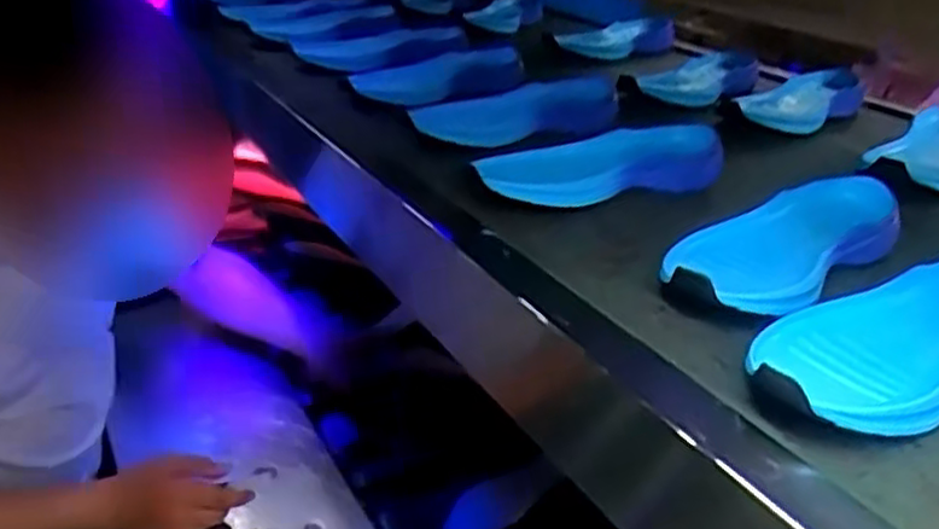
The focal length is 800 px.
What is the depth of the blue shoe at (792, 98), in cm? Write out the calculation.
Edge pixels: (754, 123), (862, 81)
Physical span across the view ~ 14.5 cm
Span in the image = sqrt((862 - 754)**2 + (123 - 81)**2) = 116 px
Distance from the camera = focal length * physical span / span in the image = 800 * 14.5 / 116 = 100.0 cm
